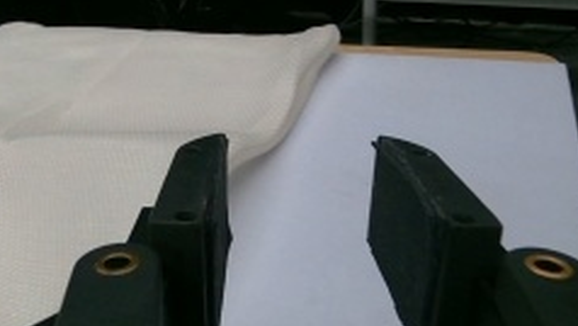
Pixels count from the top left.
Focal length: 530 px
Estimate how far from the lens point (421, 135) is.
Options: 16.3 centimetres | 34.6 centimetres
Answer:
34.6 centimetres
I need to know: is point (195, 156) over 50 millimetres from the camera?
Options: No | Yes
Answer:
Yes
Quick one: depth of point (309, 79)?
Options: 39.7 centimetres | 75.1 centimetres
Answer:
39.7 centimetres
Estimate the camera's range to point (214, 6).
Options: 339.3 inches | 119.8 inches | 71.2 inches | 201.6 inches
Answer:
71.2 inches
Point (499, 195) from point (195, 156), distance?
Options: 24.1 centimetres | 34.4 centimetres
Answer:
24.1 centimetres
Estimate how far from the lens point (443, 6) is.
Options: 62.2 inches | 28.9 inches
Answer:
62.2 inches
